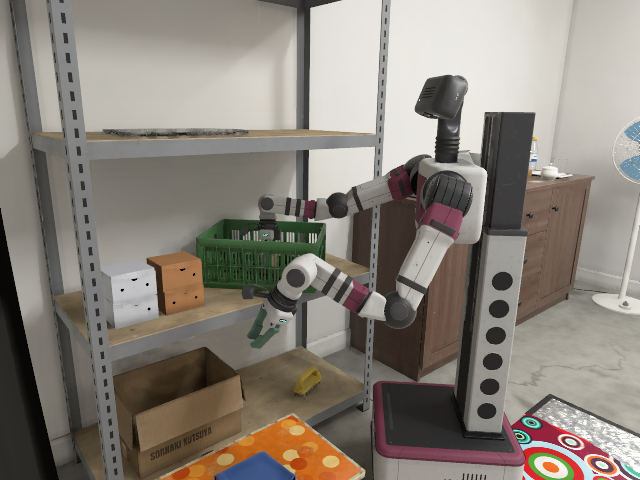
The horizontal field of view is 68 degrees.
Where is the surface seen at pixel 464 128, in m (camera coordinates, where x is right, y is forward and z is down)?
(0.833, 2.709, -0.643)

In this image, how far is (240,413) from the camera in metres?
1.60

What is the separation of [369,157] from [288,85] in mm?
572

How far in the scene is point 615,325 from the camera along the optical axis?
2.73 meters

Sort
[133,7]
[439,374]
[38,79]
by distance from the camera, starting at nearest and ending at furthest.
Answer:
[38,79] < [133,7] < [439,374]

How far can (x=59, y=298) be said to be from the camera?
1.45 metres

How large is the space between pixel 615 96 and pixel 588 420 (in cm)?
226.8

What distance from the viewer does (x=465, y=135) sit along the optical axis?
2.73 metres

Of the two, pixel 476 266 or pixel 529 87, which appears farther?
pixel 529 87

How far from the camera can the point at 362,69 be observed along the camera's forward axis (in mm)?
2107

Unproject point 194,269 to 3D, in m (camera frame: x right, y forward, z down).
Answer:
(-0.365, 1.367, 0.086)

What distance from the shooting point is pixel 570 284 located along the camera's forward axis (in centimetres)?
302.2

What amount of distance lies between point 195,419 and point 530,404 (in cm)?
137.4

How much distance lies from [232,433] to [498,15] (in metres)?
2.59

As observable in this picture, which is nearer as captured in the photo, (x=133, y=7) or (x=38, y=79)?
(x=38, y=79)

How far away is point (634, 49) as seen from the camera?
2997 millimetres

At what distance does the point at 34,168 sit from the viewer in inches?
52.75

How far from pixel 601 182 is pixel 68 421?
3.42m

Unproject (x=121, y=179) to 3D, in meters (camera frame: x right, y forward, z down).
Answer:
(-0.647, 1.531, -0.197)

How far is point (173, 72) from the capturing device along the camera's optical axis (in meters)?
1.57

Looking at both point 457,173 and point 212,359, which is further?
point 212,359

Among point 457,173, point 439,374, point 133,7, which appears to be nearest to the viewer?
point 457,173

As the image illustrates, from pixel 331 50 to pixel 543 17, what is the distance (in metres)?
1.84
